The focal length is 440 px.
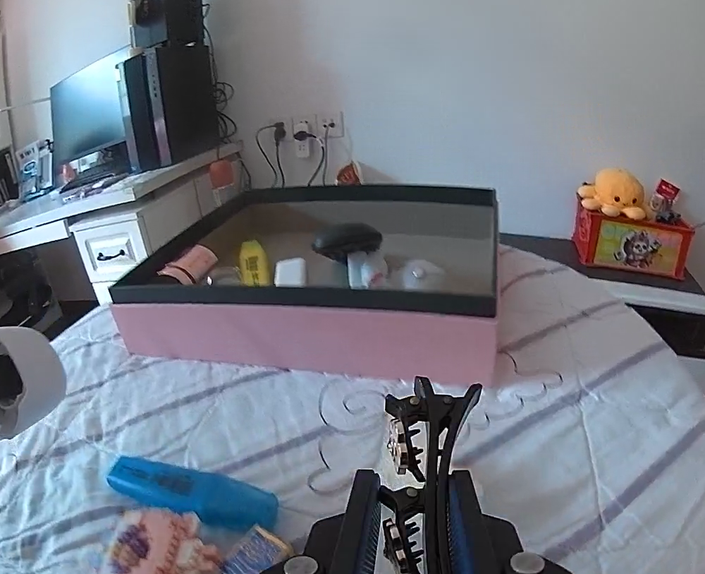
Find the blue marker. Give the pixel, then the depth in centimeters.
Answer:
[192,488], 18.0 centimeters

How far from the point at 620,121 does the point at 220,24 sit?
4.301ft

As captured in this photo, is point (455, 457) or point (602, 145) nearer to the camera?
point (455, 457)

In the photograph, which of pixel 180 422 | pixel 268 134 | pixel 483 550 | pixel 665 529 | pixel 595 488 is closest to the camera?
pixel 483 550

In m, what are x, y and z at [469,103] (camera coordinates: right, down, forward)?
(0.324, -0.563, 1.192)

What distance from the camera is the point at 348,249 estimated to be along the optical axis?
0.276 meters

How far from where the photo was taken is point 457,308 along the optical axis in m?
0.229

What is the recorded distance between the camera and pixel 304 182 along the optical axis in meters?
1.439

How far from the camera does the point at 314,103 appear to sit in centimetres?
132.2

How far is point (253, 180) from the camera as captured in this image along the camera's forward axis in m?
1.481

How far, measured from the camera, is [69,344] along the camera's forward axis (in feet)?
1.135

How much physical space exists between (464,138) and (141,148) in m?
0.963

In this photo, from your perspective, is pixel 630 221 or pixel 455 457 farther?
pixel 630 221

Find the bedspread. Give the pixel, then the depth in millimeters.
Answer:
(593, 492), 161 millimeters

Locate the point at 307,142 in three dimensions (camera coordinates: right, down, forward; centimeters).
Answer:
(-15.6, -47.8, 137.4)

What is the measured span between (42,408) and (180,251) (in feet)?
0.757

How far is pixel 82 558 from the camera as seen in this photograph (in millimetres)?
155

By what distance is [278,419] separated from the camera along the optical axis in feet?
0.777

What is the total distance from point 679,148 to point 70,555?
5.071 feet

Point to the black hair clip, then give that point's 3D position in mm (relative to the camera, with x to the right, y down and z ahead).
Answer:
(435, 527), at (19, 56, 89)
